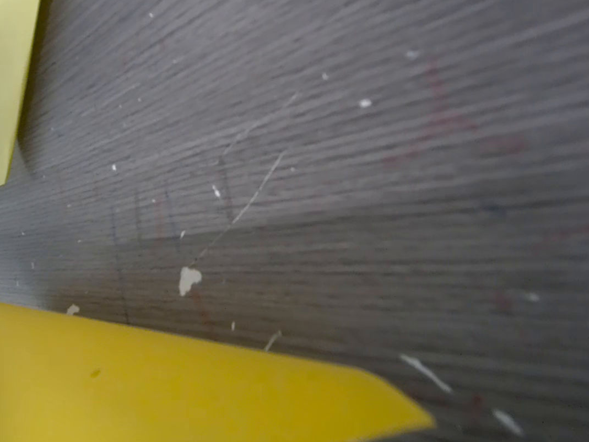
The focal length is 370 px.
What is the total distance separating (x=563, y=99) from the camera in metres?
0.063

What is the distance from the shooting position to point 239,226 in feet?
0.320

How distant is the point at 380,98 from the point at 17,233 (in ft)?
0.610

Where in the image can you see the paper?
[159, 414]

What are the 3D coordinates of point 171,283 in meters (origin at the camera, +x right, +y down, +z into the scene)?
(-0.040, 0.018, 0.114)

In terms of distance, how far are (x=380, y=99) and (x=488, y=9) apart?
0.022 meters

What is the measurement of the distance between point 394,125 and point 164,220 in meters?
0.073

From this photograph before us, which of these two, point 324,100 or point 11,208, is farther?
point 11,208

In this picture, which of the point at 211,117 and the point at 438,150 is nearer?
the point at 438,150

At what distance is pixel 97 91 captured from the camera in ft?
0.408

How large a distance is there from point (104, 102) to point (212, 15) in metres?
0.056

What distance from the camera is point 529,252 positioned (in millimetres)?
68

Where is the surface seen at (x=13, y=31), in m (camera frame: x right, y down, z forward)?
(-0.123, -0.077, 0.139)

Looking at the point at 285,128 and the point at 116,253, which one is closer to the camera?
the point at 285,128

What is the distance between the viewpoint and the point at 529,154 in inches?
2.61

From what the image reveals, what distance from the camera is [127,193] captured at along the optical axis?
121 millimetres

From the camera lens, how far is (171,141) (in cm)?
10.7

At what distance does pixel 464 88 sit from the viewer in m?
0.069
